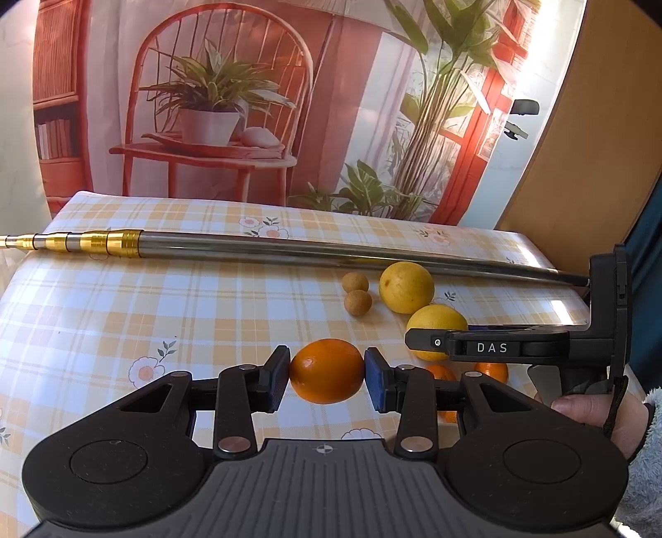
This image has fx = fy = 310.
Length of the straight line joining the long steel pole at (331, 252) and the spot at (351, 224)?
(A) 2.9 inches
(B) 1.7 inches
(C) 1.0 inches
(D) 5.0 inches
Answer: (D) 5.0 inches
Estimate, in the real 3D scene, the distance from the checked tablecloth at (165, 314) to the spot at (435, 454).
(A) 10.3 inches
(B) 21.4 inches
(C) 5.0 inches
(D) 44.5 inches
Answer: (A) 10.3 inches
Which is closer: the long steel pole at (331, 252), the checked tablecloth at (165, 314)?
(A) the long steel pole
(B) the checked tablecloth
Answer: (B) the checked tablecloth
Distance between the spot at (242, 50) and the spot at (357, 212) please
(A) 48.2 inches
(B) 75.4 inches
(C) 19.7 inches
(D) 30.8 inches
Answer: (C) 19.7 inches
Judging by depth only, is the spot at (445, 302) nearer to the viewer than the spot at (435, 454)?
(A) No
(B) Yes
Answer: (A) No
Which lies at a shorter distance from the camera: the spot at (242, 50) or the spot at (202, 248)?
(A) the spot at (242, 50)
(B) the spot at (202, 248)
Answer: (B) the spot at (202, 248)
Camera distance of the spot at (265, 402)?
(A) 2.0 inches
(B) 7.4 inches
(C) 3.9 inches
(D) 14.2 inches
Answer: (C) 3.9 inches
